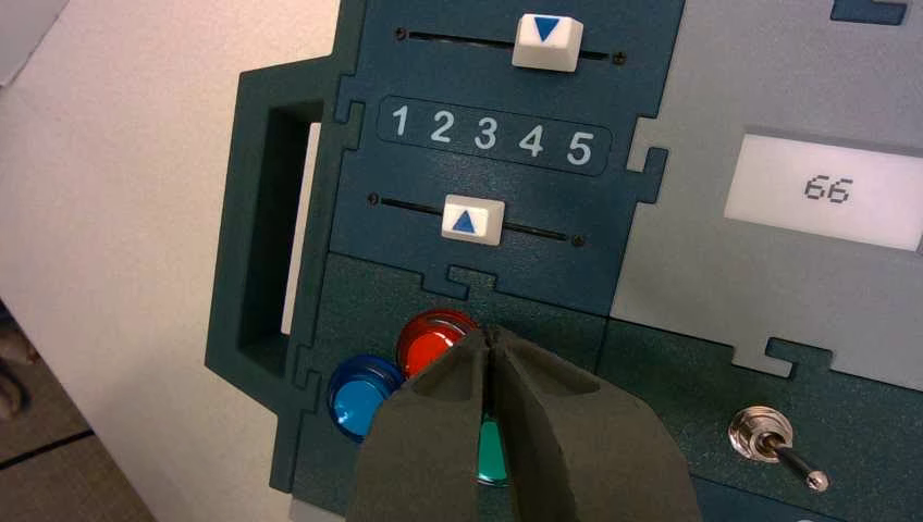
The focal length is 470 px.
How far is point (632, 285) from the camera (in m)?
0.144
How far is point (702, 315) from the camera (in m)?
0.140
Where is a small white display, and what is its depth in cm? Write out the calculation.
Position in the image: (832, 190)
Edge pixels: (822, 234), (836, 146)
Size in the image = sqrt((836 - 822)^2 + (234 - 146)^2) = 89 px
Actual size: about 2.5 cm
Distance from the camera = focal length * actual size / size in the image = 470 * 2.5 / 89 = 13.2 cm
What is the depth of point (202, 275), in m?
0.287
